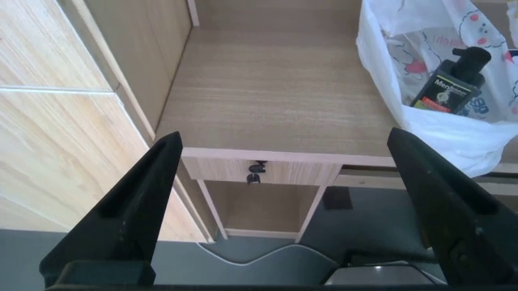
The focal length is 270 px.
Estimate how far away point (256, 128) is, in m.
0.436
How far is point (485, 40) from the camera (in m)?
0.438
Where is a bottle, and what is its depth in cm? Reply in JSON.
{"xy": [456, 82], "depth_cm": 37.2}
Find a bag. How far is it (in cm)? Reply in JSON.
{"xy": [413, 31], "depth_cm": 52.7}
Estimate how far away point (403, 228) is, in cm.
106.3
